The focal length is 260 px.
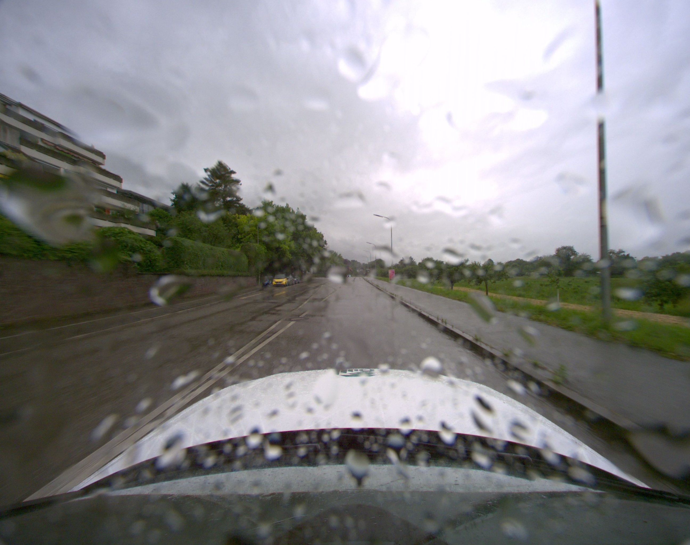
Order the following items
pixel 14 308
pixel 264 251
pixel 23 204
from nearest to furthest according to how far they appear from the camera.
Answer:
pixel 14 308, pixel 23 204, pixel 264 251

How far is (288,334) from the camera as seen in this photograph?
649 cm

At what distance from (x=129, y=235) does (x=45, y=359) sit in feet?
43.8

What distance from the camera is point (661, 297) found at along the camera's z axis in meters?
12.5

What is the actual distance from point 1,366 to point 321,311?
7.40m

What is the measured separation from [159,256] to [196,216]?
12.6 metres

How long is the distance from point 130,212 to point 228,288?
13143 mm

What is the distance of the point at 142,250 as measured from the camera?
589 inches

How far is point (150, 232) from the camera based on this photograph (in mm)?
28602

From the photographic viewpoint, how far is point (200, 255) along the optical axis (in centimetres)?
1751

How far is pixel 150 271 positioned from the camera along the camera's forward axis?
49.9 ft

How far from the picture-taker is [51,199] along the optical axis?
64.2ft

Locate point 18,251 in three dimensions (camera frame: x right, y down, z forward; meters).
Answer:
(-9.52, -0.56, 7.43)

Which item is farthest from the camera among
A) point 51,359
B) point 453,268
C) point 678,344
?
point 453,268

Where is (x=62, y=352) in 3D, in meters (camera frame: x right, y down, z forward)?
(-5.79, 1.63, 5.22)

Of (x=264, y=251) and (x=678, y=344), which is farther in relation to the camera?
(x=264, y=251)

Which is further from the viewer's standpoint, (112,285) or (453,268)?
(453,268)

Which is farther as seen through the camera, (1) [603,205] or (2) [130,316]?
(2) [130,316]

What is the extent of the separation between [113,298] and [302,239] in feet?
120

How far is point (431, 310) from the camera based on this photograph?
362 inches

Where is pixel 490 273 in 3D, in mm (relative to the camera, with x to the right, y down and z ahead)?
(17853, 319, 32715)

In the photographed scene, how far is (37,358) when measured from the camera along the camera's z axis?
4.85 metres

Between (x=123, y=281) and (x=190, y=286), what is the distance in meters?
5.05
